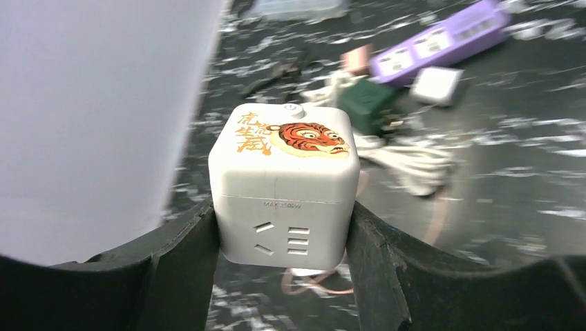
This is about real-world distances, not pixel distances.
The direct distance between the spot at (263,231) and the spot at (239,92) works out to 0.565 meters.
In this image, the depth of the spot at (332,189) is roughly 0.106 meters.
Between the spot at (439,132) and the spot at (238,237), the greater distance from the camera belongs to the spot at (439,132).
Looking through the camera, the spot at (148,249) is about 0.081 meters away.
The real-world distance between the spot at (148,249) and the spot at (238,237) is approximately 0.046 meters.
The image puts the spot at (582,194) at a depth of 0.292 meters.
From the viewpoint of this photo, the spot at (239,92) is 0.644 meters away.
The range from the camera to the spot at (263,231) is 0.119 meters.
